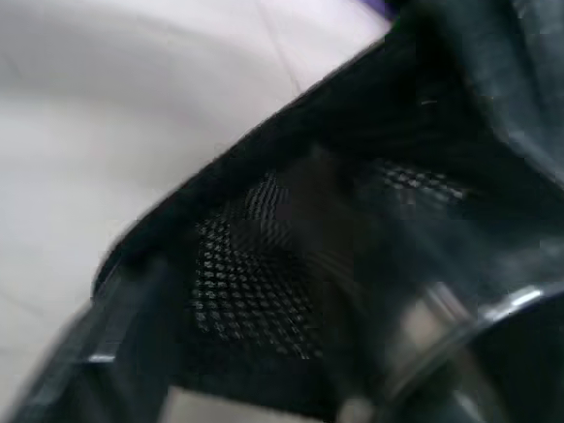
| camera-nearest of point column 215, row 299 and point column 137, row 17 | point column 215, row 299 |
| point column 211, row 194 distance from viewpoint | 7 centimeters |
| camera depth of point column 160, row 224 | 7 centimeters |
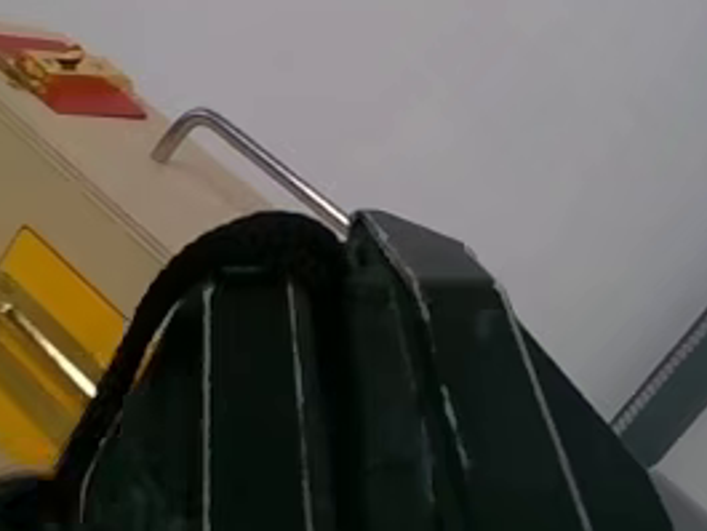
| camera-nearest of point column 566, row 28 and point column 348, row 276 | point column 348, row 276 |
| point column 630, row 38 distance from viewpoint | 65 centimeters |
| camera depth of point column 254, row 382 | 7 centimeters |
